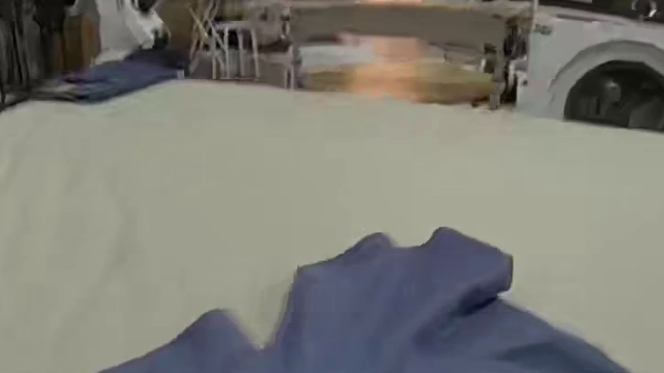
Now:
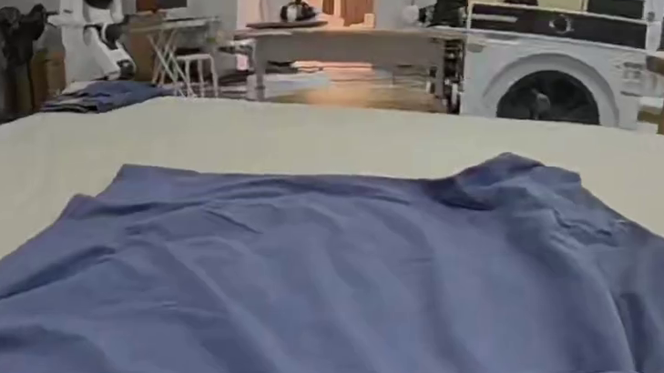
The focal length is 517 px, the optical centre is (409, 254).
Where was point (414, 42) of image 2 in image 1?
[467, 18]
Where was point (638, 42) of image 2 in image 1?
out of view
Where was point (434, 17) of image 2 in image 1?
out of view
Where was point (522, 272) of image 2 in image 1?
out of view
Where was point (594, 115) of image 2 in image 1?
out of view
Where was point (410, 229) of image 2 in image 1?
out of view
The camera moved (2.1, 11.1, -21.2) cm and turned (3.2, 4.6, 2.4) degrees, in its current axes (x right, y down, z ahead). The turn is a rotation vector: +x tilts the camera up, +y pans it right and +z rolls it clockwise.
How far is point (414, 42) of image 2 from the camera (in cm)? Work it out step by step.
Same point in image 1: (467, 18)
Lens distortion: too large to triangulate
Estimated depth ≈ 167.9 cm
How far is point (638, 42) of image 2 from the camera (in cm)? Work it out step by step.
Same point in image 1: out of view, so can't triangulate
Estimated depth ≈ 144.5 cm
